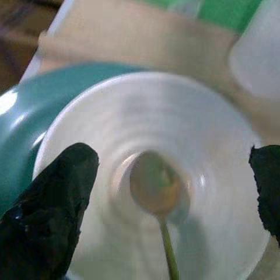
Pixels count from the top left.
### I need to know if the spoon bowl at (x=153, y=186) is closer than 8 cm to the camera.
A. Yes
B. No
B.

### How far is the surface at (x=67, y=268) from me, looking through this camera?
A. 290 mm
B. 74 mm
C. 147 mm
B.

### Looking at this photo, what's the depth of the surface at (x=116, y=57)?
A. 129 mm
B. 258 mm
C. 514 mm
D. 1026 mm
B.

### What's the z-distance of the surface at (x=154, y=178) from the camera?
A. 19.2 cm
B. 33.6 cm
A.

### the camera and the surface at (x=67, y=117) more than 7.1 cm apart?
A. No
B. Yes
B.

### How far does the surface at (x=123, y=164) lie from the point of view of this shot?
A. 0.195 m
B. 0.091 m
A.

